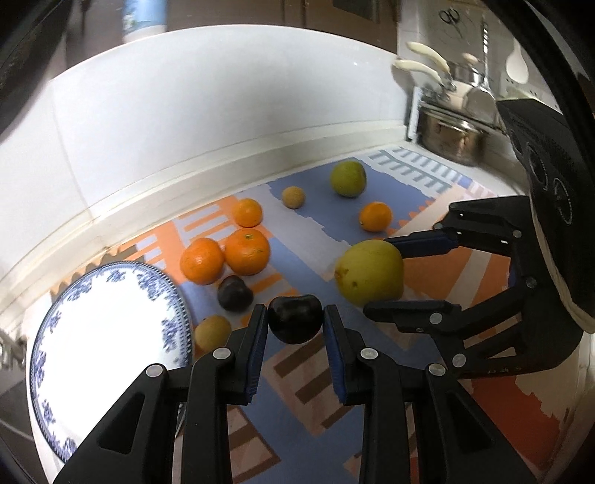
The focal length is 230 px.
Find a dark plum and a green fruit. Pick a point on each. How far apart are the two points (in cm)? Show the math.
Dark plum: at (295, 318), depth ≈ 11.4 cm
Green fruit: at (349, 178), depth ≈ 26.1 cm
Difference across the image ≈ 14.1 cm
Depth difference = 26.1 - 11.4 = 14.7 cm
Total distance = √(difference across the image² + depth difference²) = √(14.1² + 14.7²) = 20.4 cm
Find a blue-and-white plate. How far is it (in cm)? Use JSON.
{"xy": [108, 335], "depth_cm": 14.0}
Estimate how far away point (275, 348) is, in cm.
14.7
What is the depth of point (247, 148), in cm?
30.4
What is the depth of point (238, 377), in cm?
6.9
